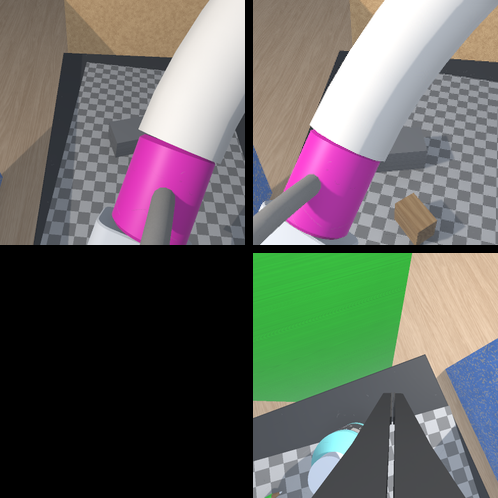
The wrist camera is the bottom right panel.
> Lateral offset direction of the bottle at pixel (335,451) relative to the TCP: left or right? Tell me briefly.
To grasp the bottle at pixel (335,451), the jaws have to slide left.
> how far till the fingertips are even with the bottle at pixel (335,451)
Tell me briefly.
The axial distance from the jaws to the bottle at pixel (335,451) is 0.5 centimetres.
